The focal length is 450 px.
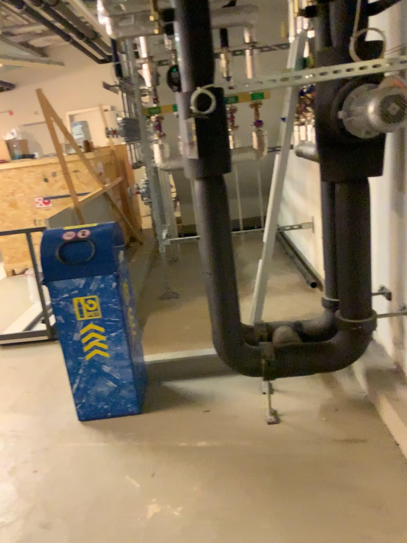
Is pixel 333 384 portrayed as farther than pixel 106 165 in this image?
No

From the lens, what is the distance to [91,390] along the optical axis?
2504 millimetres

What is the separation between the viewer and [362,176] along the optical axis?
6.38 feet

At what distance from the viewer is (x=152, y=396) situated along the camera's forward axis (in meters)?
2.70

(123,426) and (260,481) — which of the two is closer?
(260,481)

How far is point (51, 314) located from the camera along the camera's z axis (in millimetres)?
2436

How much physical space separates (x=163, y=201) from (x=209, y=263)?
2.12 m

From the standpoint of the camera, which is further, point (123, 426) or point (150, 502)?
point (123, 426)

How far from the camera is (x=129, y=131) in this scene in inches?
154

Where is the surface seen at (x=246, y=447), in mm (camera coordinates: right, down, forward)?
(212, 889, 2186)

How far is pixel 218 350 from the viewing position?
225 centimetres

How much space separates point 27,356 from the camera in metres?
3.45

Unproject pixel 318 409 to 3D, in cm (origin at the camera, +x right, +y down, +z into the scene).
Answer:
(62, 77, 239)

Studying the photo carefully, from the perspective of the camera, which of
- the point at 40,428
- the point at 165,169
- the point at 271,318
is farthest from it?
the point at 165,169

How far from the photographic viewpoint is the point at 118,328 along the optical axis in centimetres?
239

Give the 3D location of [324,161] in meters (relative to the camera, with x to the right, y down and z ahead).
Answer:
(0.54, -0.47, 2.00)

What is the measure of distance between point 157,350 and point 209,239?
141 centimetres

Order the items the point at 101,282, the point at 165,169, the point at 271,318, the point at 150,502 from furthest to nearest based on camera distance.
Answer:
the point at 165,169, the point at 271,318, the point at 101,282, the point at 150,502

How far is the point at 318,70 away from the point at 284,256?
10.4ft

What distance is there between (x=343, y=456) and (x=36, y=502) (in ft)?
4.59

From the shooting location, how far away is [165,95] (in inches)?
138

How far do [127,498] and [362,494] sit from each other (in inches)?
39.2

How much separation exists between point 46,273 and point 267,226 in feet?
4.49
